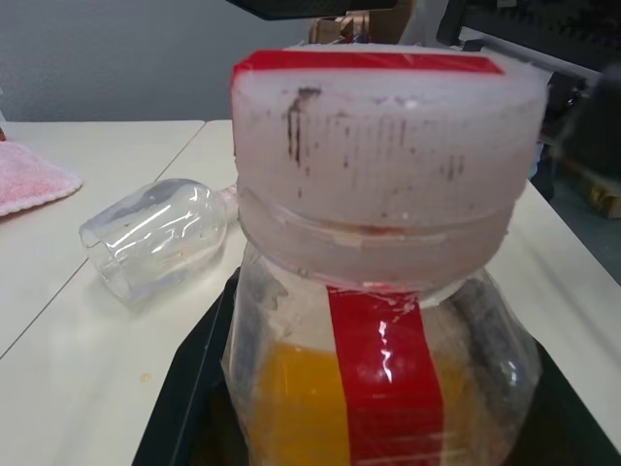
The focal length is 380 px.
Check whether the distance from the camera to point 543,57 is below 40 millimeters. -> nope
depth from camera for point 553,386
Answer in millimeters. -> approx. 64 millimeters
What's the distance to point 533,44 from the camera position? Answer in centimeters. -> approx. 9 centimeters
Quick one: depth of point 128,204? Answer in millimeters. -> approx. 252 millimeters
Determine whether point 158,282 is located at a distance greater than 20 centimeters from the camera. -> yep
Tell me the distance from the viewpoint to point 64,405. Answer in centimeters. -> approx. 20 centimeters
